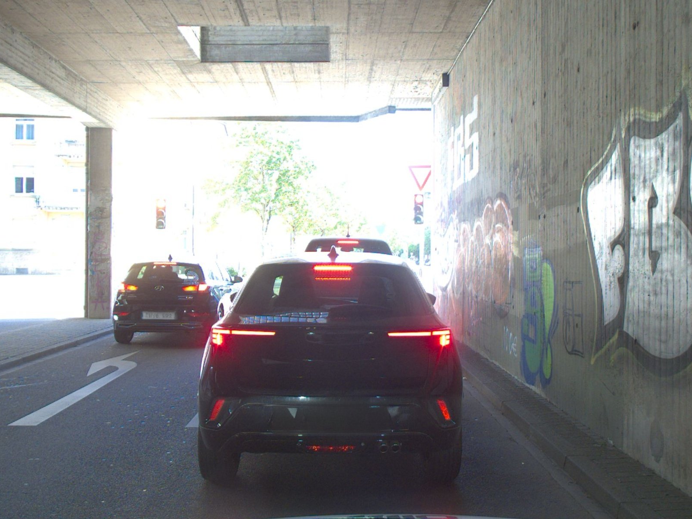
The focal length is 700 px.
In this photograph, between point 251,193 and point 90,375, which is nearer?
point 90,375

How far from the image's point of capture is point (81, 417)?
6.70m

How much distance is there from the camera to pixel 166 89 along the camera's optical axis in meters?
14.5

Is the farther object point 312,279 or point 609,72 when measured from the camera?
point 609,72

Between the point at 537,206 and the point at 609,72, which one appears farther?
the point at 537,206

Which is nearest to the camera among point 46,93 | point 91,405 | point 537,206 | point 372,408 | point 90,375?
point 372,408

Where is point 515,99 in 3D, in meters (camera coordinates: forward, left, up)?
(8.60, -2.10, 1.90)

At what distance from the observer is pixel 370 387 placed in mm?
4214

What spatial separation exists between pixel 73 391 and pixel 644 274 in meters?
6.09

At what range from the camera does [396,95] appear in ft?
50.5

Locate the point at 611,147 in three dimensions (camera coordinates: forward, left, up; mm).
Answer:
(5613, -2155, 864)

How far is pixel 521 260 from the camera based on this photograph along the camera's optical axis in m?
8.36

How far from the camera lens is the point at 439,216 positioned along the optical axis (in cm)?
1505

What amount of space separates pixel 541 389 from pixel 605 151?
2.83 m

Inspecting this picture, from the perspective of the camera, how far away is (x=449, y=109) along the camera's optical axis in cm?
1367

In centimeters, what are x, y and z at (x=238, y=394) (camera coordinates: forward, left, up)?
(437, 67, -80)

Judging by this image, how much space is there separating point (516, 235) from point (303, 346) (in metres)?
4.87

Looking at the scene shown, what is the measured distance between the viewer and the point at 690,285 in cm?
438

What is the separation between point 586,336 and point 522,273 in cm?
220

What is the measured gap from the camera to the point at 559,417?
6.34 metres

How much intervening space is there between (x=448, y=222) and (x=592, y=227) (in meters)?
7.69

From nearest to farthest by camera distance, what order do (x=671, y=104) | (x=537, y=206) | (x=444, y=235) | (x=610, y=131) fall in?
1. (x=671, y=104)
2. (x=610, y=131)
3. (x=537, y=206)
4. (x=444, y=235)

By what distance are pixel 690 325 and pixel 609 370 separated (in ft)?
4.53
